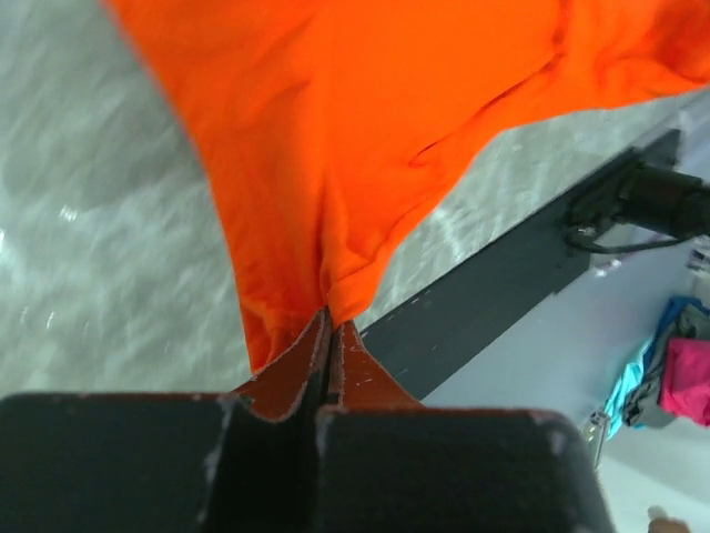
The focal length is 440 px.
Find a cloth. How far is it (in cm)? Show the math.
Pixel: (686, 376)
Edge pixels: (685, 339), (685, 415)
Size in pixels = 415 - 339 = 76 px
Real size ≈ 13.3 cm
Depth = focal length * real size / size in pixels = 440 * 13.3 / 76 = 77.0 cm
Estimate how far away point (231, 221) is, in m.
0.23
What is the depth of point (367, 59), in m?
0.25
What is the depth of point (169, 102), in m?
0.20
